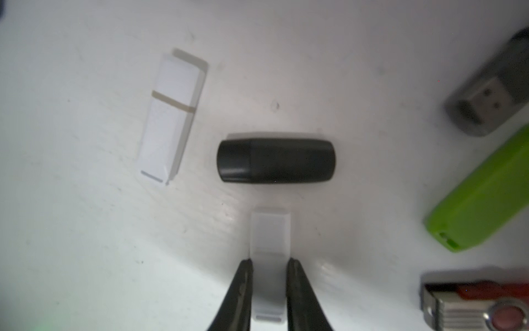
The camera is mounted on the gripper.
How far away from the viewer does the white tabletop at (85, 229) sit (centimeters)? The camera is 9.9 centimeters from the white tabletop at (85, 229).
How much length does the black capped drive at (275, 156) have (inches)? Probably 2.0 inches.
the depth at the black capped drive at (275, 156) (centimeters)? 8.0 centimeters or so.
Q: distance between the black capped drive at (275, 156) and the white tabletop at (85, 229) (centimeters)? It comes to 10.8 centimeters.
